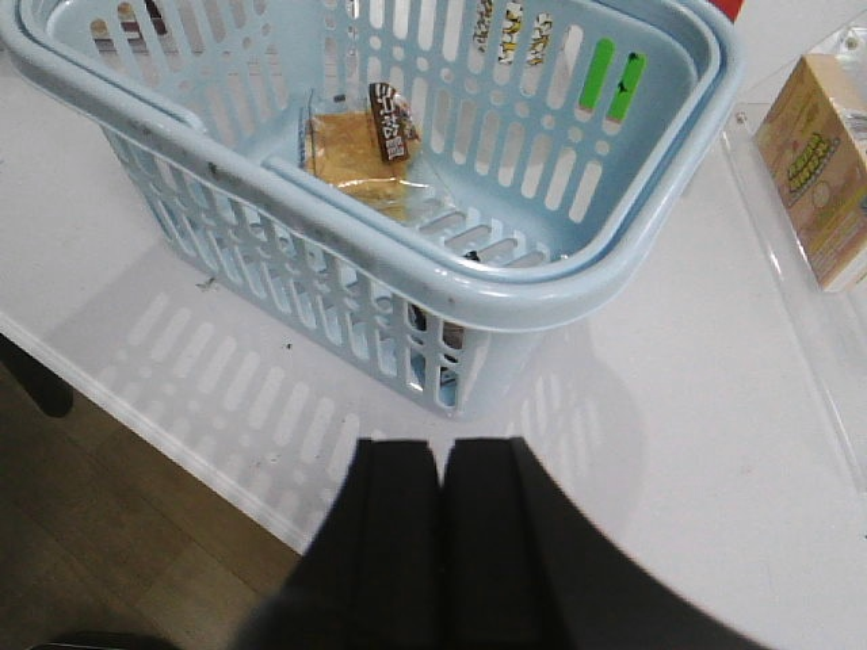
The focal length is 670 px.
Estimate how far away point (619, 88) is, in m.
0.39
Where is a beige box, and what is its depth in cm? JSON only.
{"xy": [810, 138], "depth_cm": 47.6}
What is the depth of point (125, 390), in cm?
40.4
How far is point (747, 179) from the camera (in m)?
0.53
